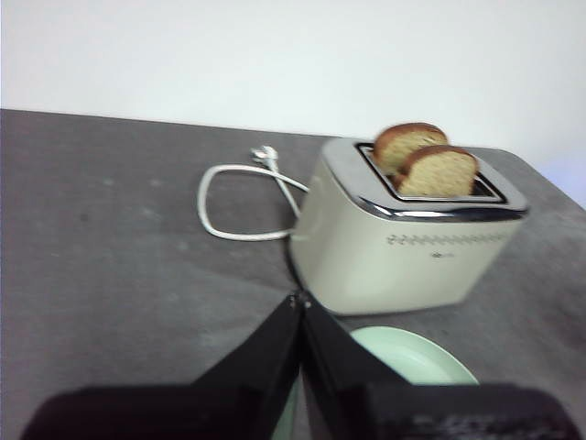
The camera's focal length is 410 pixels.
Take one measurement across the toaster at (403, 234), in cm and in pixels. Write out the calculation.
True size ≈ 24.7 cm
Edges: (298, 219), (500, 249)
Size in the image = sqrt((500 - 298)^2 + (249 - 219)^2) = 204 px
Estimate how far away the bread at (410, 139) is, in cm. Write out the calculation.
True size ≈ 8.1 cm
Edges: (375, 160), (434, 126)
Size in the image = sqrt((434 - 375)^2 + (160 - 126)^2) = 68 px
Depth = focal length * true size / size in the image = 410 * 8.1 / 68 = 48.8 cm
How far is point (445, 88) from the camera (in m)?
0.952
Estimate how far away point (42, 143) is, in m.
0.633
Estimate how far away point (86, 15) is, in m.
0.633
